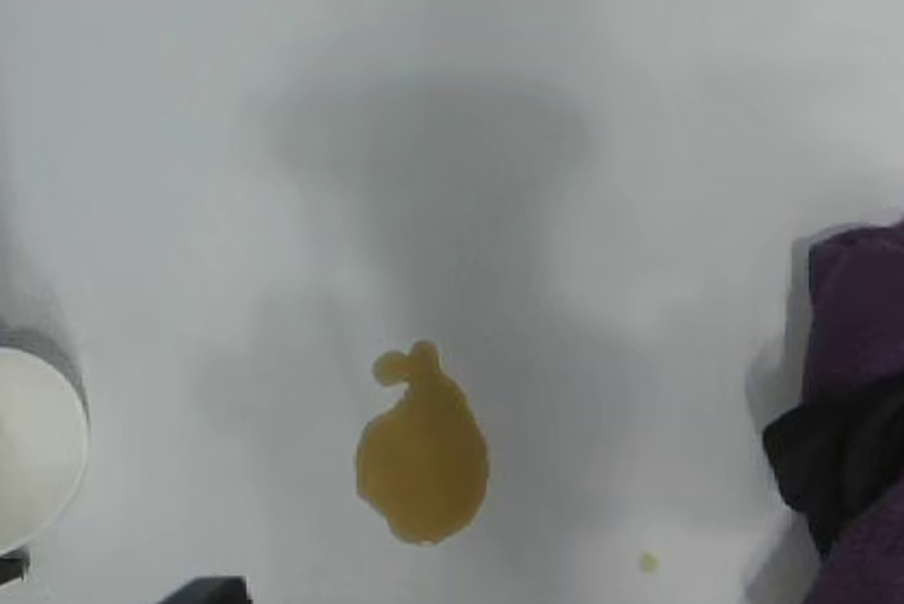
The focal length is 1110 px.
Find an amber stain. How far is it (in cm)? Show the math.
Position in the image: (424, 451)
Edges: (421, 343), (421, 542)
Apparent span = 542 − 343 = 199 px
True span ≈ 5.8 cm
Distance from the camera = focal length × true span / apparent span = 1110 × 5.8 / 199 = 32.4 cm
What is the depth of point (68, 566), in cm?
36.0
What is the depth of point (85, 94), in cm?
37.2
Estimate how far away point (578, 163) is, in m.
0.312
